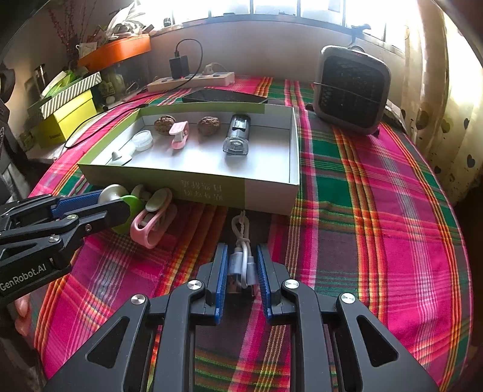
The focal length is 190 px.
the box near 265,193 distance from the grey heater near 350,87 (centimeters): 22
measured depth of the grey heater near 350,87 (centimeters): 19
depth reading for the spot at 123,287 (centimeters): 11
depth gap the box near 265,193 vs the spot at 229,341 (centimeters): 4
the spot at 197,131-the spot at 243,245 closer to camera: spot at 243,245
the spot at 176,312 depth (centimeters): 6
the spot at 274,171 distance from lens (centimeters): 18
